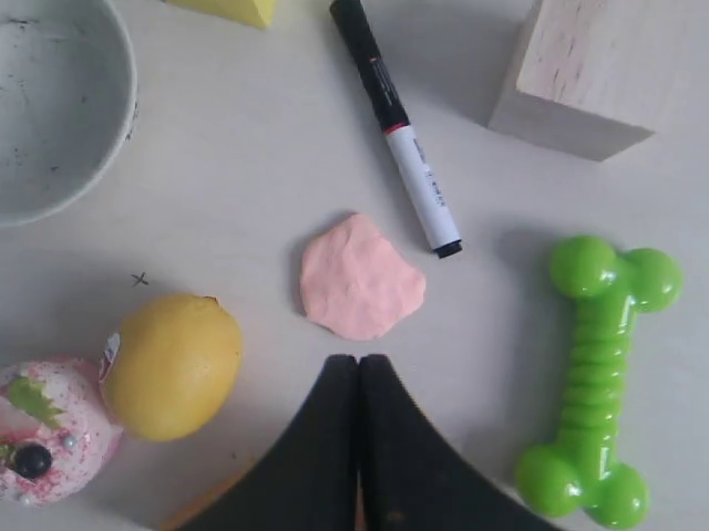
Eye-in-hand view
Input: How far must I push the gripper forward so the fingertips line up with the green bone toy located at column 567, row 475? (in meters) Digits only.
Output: 0.095
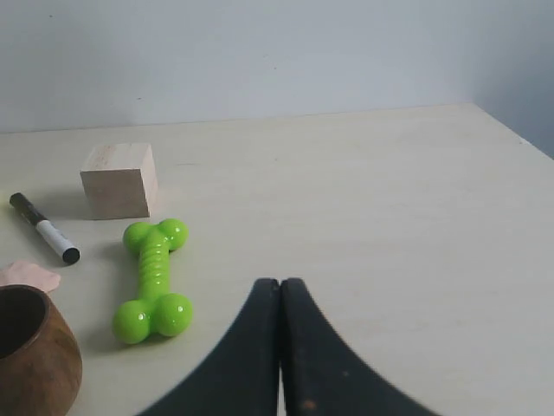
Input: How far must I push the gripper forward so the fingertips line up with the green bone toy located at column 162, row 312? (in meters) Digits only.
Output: 0.160
